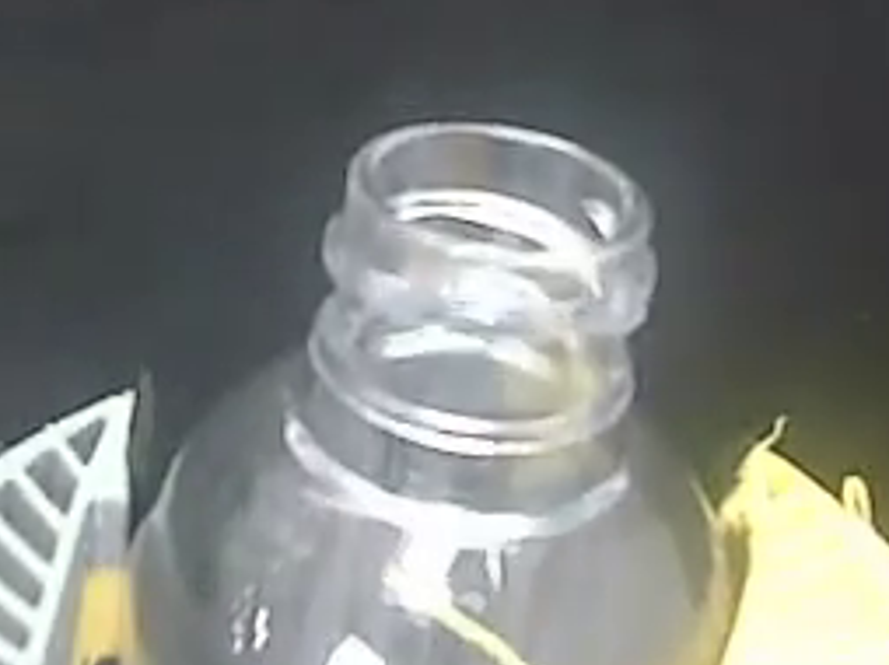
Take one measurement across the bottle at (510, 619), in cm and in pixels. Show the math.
True span ~ 4.2 cm
Endpoints: (132, 590), (721, 636)
Span in pixels = sqrt((721 - 132)**2 + (636 - 590)**2) = 591 px
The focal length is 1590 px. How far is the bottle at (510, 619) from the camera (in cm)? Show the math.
Distance = focal length * true span / span in pixels = 1590 * 4.2 / 591 = 11.3 cm
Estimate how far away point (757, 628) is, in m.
0.11
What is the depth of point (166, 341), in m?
0.21
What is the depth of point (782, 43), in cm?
22.1
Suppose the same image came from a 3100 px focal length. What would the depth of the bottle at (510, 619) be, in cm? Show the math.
Distance = focal length * true span / span in pixels = 3100 * 4.2 / 591 = 22.0 cm
